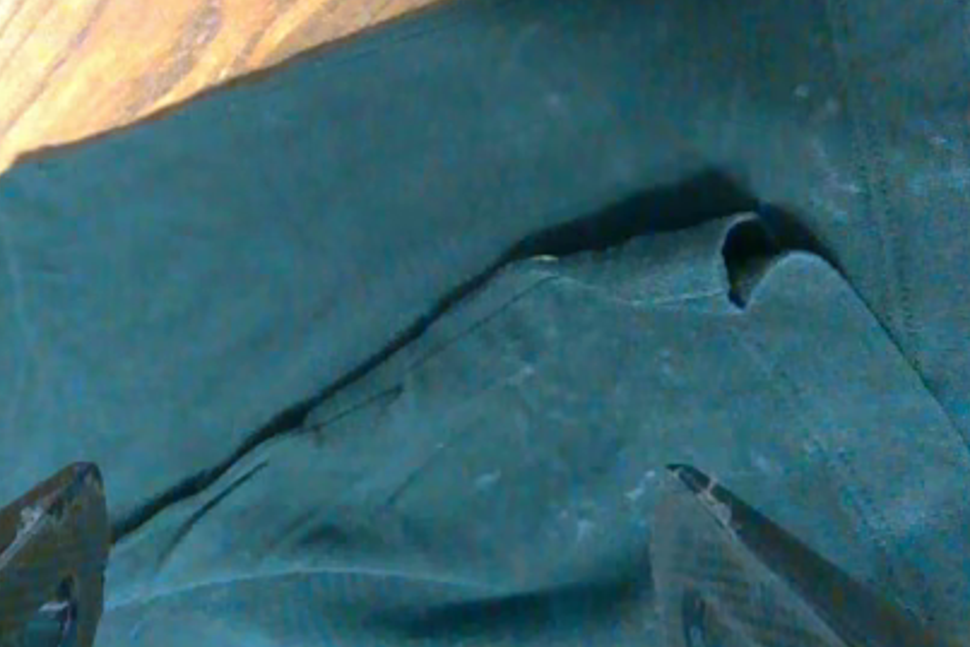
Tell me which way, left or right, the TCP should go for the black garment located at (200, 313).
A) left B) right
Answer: A)
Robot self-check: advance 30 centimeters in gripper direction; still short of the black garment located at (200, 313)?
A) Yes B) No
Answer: B)
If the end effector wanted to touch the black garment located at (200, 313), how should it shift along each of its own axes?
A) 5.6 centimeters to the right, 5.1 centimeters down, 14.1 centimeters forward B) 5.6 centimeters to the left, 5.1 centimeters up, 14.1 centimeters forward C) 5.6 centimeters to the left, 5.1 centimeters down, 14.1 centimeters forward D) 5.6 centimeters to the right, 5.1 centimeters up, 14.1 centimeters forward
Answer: C)
